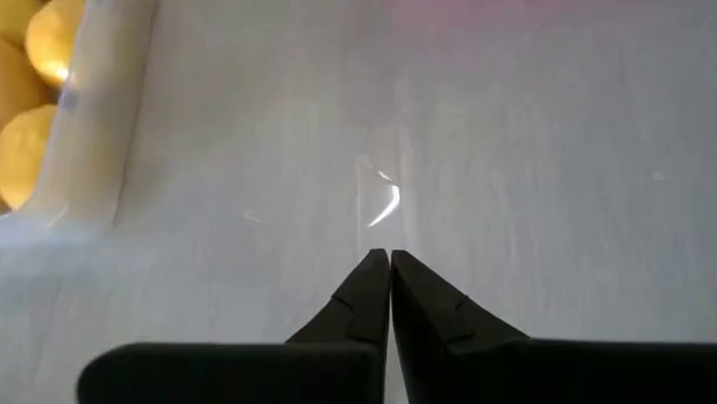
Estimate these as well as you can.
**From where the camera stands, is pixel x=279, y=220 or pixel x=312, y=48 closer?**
Of pixel x=279, y=220 and pixel x=312, y=48, the lower depth value goes to pixel x=279, y=220.

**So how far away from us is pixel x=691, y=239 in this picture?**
Measured from the camera, pixel x=691, y=239 is 21.6 cm away.

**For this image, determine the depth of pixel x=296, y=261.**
The estimated depth of pixel x=296, y=261 from the camera is 21.4 cm.

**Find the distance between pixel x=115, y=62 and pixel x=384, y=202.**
The direct distance between pixel x=115, y=62 and pixel x=384, y=202 works out to 18.6 cm.

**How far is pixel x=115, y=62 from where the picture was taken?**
Pixel x=115, y=62 has a depth from the camera of 23.0 cm.

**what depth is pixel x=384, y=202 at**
Pixel x=384, y=202 lies at roughly 22.5 cm from the camera.

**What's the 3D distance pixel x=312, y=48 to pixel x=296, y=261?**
In the real scene, pixel x=312, y=48 and pixel x=296, y=261 are separated by 15.0 cm, point to point.

